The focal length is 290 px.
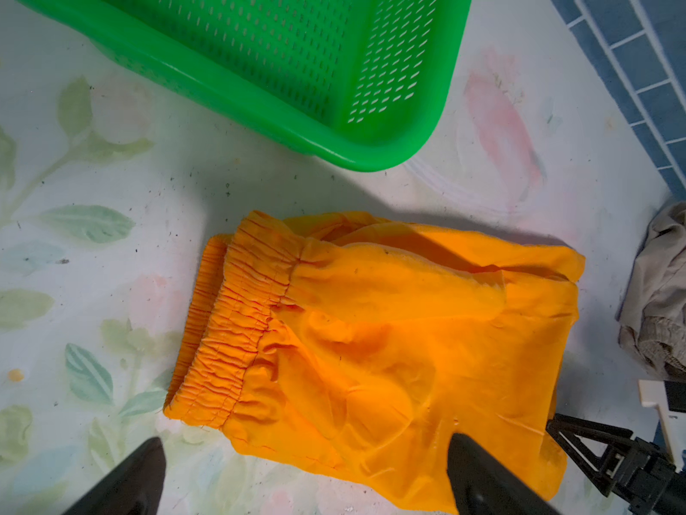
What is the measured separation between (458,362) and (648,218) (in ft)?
1.76

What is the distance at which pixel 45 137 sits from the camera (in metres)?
0.17

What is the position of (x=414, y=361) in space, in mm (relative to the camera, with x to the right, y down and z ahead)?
(66, 94, 284)

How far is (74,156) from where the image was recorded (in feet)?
0.58

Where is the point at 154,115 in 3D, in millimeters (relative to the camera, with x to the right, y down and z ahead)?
(-138, -96, 201)

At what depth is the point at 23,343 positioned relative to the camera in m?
0.16

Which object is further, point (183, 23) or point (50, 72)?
point (183, 23)

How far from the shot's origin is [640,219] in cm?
59.8

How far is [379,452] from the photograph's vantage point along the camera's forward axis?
258 millimetres

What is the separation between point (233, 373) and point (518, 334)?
33.7cm

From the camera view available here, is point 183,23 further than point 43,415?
Yes

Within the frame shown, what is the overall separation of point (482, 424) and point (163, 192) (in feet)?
1.27

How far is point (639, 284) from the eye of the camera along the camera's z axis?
21.92 inches

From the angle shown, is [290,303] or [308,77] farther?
[308,77]

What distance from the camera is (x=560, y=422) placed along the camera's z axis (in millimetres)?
409

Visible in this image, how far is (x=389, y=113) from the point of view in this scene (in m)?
0.23

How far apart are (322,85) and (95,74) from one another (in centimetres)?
17.2

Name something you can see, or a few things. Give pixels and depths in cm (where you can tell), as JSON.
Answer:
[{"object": "cloth", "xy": [394, 348], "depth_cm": 27.0}, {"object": "green perforated basket", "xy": [372, 159], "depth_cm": 18.6}, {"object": "beige shorts", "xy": [675, 303]}]
